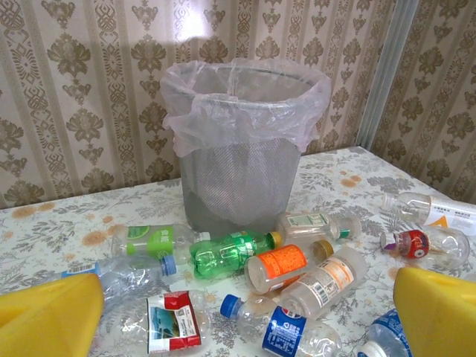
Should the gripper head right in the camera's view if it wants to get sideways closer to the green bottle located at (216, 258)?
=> no
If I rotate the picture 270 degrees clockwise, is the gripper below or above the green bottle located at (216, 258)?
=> above
